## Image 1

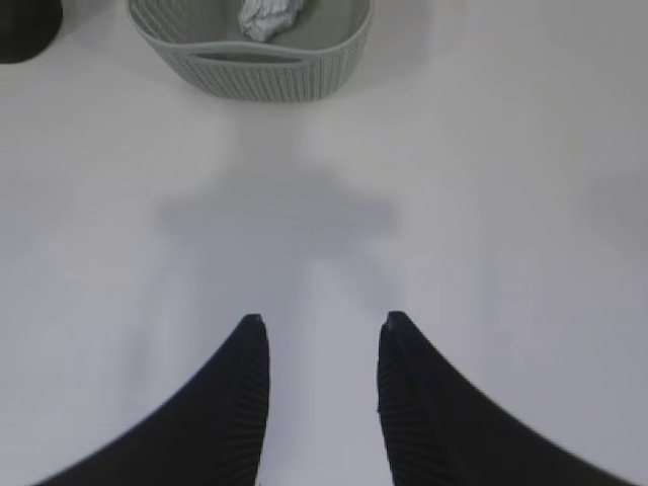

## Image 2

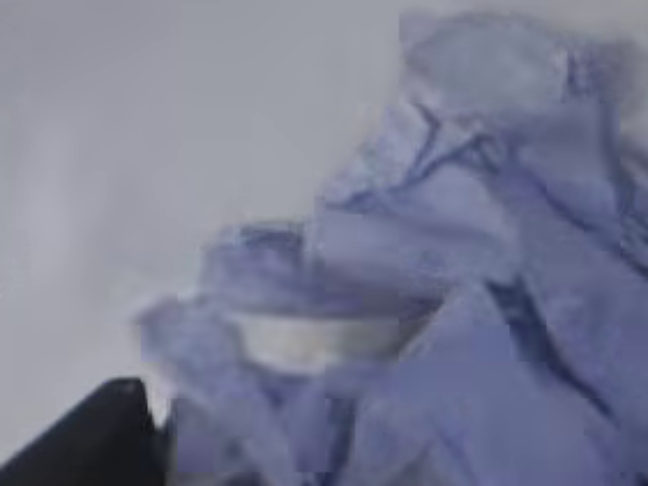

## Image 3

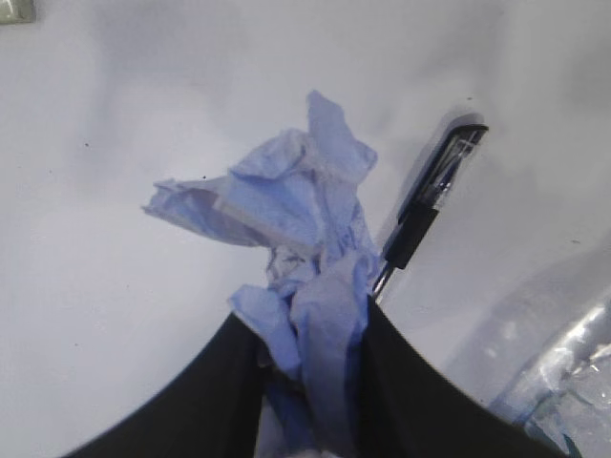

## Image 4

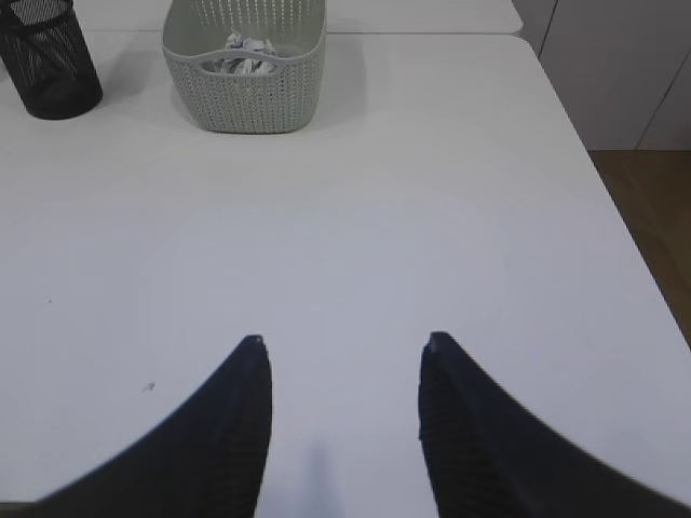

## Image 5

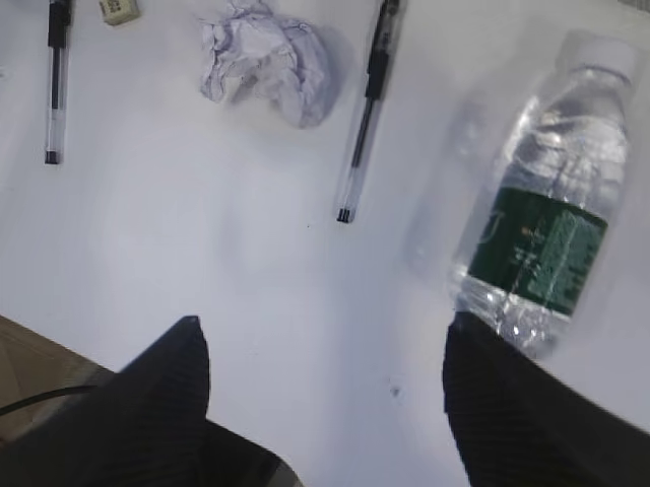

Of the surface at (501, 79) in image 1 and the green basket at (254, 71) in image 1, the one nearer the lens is the green basket at (254, 71) in image 1.
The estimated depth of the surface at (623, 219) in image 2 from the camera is 5.0 inches.
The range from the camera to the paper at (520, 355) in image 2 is 4.5 inches.
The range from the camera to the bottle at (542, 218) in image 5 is 10.3 inches.
